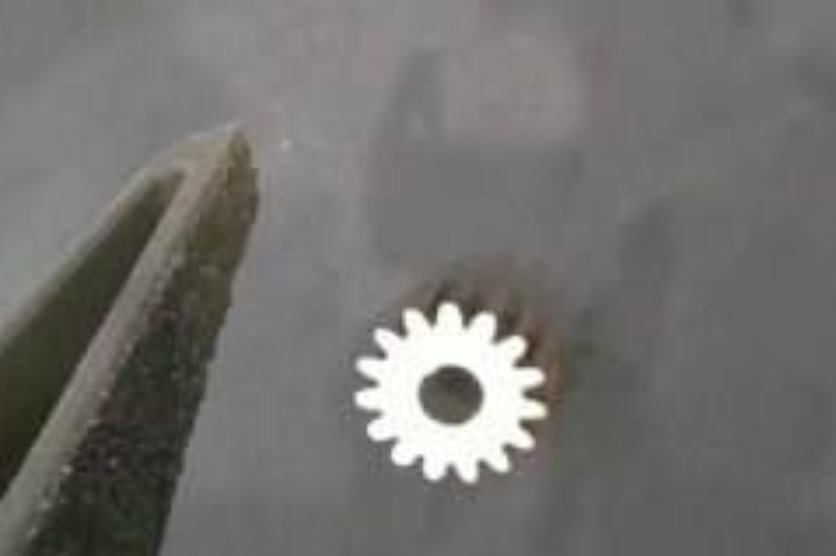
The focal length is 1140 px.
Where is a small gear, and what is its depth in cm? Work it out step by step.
Pixel: (459, 354)
Endpoints: (389, 330), (508, 448)
Apparent size = sqrt((508 - 389)^2 + (448 - 330)^2) = 168 px
Actual size ≈ 3.7 cm
Depth = focal length * actual size / apparent size = 1140 * 3.7 / 168 = 25.1 cm
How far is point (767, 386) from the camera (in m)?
0.267
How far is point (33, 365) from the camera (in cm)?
9.1
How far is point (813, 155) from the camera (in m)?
0.253
